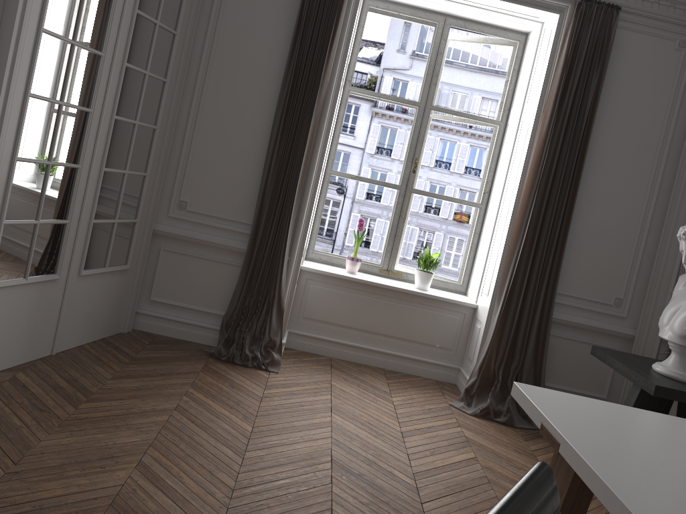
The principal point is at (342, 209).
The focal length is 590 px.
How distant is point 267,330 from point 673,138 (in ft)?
11.1

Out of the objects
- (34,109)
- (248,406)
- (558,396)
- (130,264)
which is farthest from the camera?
(130,264)

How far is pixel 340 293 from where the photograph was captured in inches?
191

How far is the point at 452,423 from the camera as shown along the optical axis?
3994 mm

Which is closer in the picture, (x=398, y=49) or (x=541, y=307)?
(x=541, y=307)

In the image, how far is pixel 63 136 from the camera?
3297 mm

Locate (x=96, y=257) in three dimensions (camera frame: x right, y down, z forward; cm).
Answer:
(-159, 31, 383)

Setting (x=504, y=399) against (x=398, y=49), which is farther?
(x=398, y=49)

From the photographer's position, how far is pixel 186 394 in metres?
3.49

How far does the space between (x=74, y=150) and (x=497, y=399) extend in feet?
10.9

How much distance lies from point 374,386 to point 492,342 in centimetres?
92

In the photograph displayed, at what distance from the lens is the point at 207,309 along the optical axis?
447 cm

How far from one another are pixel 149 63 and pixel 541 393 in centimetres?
305

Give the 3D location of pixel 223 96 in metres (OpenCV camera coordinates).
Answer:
(-0.89, -0.84, 4.40)

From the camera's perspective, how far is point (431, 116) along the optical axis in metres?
5.57

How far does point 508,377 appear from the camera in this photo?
439 centimetres

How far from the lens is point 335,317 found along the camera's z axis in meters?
4.86

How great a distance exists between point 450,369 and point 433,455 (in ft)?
4.97

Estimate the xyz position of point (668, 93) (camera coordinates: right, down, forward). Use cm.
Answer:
(246, -87, 448)

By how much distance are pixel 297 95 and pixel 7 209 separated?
2.08 metres

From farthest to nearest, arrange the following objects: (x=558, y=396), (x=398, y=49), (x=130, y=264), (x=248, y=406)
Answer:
(x=398, y=49) > (x=130, y=264) > (x=248, y=406) > (x=558, y=396)

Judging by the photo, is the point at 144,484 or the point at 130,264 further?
the point at 130,264

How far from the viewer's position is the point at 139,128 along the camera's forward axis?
3949 mm
